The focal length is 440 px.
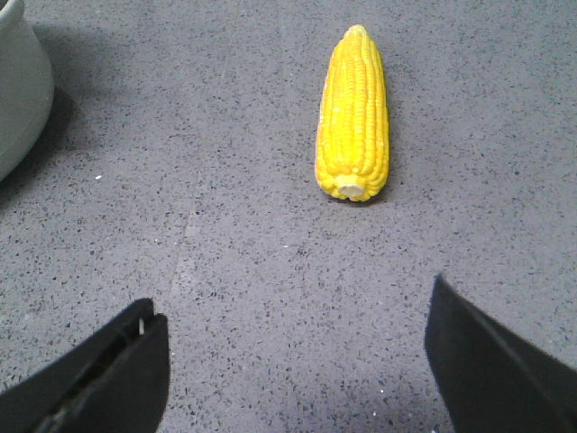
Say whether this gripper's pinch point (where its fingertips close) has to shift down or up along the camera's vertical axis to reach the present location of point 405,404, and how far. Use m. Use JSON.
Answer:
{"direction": "down", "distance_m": 0.076}

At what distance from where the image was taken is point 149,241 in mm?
314

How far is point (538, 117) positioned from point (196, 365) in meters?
0.319

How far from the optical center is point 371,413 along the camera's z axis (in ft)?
0.793

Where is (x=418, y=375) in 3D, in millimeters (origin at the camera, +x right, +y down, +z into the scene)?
(75, 95, 251)

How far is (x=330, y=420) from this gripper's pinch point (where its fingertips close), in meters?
0.151

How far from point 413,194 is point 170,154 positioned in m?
0.193

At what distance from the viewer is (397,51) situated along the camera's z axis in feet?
1.378

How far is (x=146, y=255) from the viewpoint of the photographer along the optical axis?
12.09 inches

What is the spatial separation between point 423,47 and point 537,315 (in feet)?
0.869

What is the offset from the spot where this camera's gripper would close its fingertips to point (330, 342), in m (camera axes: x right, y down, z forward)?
(0.024, 0.049, 0.149)

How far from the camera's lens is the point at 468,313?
9.7cm

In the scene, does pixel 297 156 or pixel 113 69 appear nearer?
pixel 297 156

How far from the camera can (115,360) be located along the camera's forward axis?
0.088m

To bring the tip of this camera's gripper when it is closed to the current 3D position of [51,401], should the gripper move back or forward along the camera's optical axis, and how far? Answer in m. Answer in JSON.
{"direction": "back", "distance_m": 0.046}

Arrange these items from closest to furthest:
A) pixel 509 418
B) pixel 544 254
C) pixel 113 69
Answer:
pixel 509 418 < pixel 544 254 < pixel 113 69

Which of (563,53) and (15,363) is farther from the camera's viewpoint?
(563,53)

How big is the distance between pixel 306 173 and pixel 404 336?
13.9 cm

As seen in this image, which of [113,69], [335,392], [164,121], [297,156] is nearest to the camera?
[335,392]

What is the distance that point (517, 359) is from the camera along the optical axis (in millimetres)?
79

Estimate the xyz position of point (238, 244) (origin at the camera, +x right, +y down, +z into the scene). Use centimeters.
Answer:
(-3.3, 2.6, 30.9)

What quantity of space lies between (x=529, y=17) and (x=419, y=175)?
237 millimetres

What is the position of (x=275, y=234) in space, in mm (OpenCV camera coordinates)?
(-7, 20, 311)

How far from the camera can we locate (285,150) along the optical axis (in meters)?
0.357

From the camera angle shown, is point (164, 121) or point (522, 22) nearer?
point (164, 121)

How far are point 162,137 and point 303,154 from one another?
0.393ft

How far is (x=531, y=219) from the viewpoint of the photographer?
306 mm
